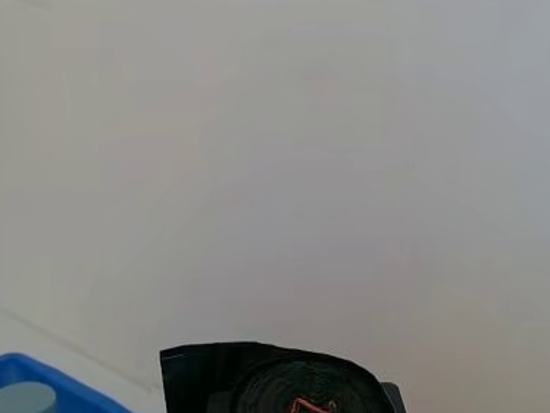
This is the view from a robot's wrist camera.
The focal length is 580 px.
which one is more distant the point at (63, 249) or the point at (131, 103)
point at (63, 249)
Please determine how far apart the point at (155, 3) and the point at (521, 141) are. Report lengths in inches.
13.4
Depth to the point at (124, 337), please. Report lengths in inches.
25.0
